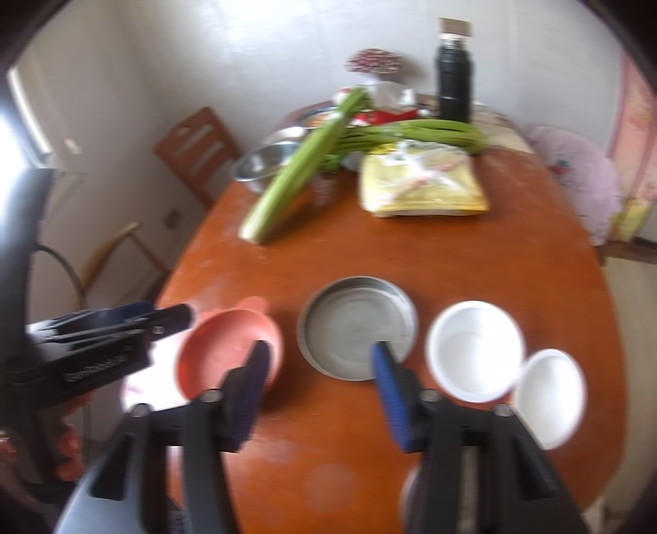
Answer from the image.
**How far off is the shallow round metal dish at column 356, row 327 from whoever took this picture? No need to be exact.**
About 31 cm from the camera.

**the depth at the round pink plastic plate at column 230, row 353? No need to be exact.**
Approximately 31 cm.

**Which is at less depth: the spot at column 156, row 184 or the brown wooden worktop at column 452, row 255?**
That's the brown wooden worktop at column 452, row 255.

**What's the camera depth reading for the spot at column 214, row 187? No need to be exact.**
117 cm or so.

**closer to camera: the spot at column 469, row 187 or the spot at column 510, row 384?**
The spot at column 510, row 384, by the look of it.

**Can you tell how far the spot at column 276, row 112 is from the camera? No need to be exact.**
Its depth is about 97 cm.

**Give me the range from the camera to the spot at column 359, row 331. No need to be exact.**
The depth is 31 cm.

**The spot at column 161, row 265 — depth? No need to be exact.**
Approximately 93 cm.

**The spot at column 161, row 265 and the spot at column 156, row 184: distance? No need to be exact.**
Just about 43 cm.

